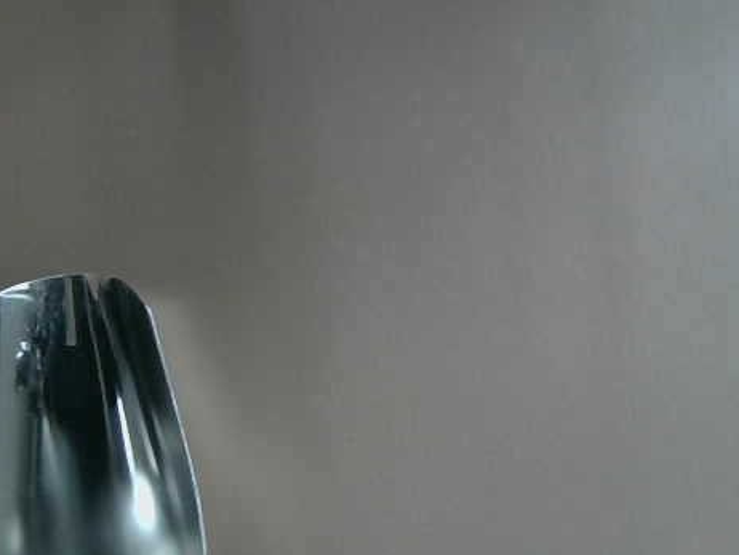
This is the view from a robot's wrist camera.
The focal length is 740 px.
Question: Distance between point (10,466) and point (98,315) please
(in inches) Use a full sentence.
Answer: The direct distance between point (10,466) and point (98,315) works out to 2.4in.

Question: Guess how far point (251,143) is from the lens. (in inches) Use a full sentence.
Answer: The camera sees point (251,143) at a depth of 10.9in.

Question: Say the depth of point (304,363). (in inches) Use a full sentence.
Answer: The camera sees point (304,363) at a depth of 11.1in.

